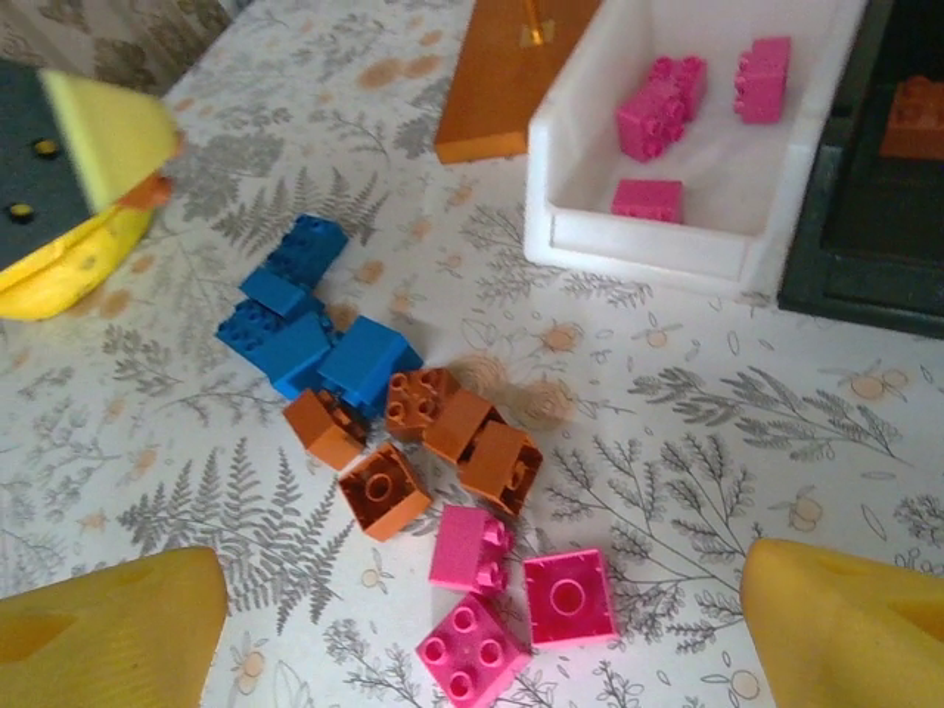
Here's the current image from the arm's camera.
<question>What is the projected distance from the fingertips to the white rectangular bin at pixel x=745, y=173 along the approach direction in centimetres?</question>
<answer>25.4 cm</answer>
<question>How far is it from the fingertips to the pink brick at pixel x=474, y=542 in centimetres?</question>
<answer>14.2 cm</answer>
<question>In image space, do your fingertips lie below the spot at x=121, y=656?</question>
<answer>no</answer>
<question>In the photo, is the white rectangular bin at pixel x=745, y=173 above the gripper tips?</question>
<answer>yes</answer>
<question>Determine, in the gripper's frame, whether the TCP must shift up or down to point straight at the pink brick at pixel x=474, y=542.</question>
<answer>down</answer>
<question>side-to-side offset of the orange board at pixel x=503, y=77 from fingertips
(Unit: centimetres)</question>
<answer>right 2.1 cm</answer>
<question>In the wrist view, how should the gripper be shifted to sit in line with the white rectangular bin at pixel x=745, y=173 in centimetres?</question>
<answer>right 14.8 cm, then up 2.9 cm</answer>
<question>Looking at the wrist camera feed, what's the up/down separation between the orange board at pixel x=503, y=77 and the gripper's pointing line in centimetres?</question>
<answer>up 7.7 cm</answer>
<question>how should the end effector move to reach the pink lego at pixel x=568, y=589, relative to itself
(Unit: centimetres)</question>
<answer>right 3.5 cm, then down 10.2 cm, then forward 9.1 cm</answer>
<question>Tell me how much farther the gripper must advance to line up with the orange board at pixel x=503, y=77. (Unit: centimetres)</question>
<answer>37.6 cm</answer>
